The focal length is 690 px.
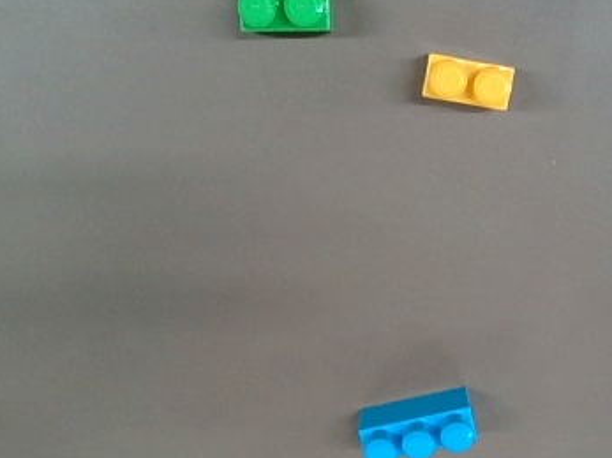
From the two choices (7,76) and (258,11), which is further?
(7,76)

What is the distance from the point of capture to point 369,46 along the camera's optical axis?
1.694ft

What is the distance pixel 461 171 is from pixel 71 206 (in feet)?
1.027

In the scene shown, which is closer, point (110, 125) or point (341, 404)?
point (110, 125)

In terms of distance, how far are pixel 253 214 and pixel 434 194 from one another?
0.479ft

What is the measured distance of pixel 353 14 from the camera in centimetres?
51.2

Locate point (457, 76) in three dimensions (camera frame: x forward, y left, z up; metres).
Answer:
(0.479, -0.108, 0.109)

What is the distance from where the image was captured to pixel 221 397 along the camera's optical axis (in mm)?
601

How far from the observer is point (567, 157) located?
517 mm

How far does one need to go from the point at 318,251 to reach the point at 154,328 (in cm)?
15.5

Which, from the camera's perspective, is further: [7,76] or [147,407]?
[147,407]

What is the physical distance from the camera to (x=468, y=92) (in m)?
0.486

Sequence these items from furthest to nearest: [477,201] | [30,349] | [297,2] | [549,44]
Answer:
[30,349] > [477,201] > [549,44] > [297,2]

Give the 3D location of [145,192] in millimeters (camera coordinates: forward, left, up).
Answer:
(565, 126, 29)

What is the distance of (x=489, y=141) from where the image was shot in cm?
52.2

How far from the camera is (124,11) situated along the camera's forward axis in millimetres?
532

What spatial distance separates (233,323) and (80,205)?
155 millimetres

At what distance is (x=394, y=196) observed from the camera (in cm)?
54.1

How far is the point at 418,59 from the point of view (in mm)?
514

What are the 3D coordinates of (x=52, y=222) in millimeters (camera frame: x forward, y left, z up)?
(580, 203, 5)

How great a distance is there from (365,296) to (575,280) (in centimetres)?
17.4

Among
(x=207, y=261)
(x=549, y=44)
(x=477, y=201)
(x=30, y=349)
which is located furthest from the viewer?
(x=30, y=349)

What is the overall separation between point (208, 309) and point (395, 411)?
0.178 meters
